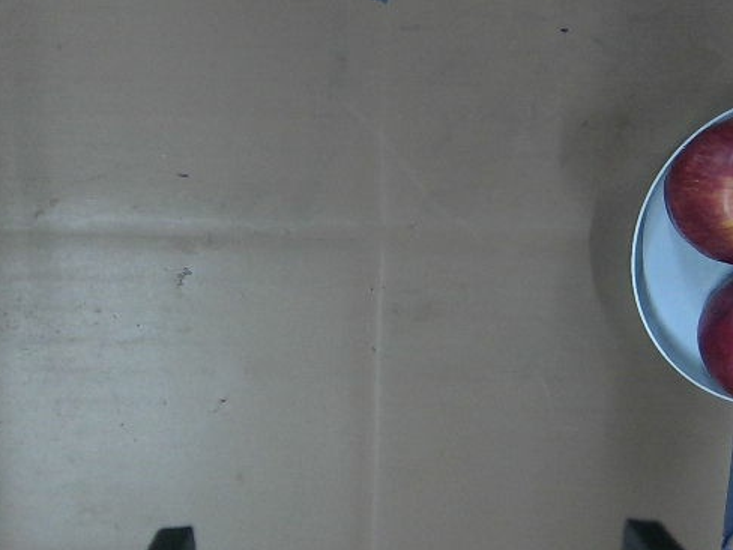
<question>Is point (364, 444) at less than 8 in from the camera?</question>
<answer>nope</answer>
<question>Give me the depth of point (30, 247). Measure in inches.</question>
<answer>about 16.6 in</answer>
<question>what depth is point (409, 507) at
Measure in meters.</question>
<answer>about 0.447 m</answer>
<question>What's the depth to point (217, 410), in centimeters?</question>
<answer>about 43.7 cm</answer>
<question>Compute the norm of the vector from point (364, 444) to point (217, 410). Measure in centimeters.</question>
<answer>about 9.6 cm</answer>
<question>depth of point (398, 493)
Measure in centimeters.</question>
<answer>about 44.6 cm</answer>
